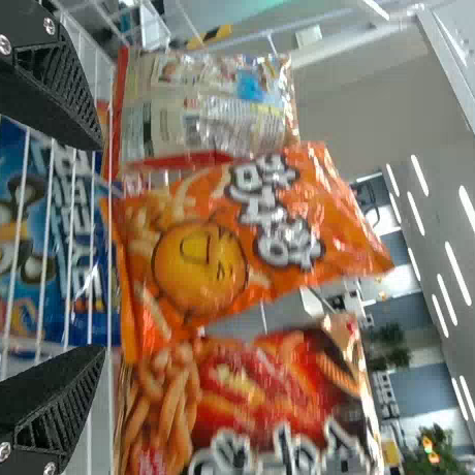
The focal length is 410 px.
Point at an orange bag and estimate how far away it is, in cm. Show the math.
Location: (222, 242)
Edges: (121, 282), (353, 198)
Apparent size = √((353 − 121)² + (282 − 198)²) = 247 px
True size ≈ 21.3 cm
Distance = focal length × true size ÷ apparent size = 410 × 21.3 ÷ 247 = 35.4 cm
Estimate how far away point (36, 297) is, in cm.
37.7
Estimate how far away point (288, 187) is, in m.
0.357
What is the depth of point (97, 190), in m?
0.416
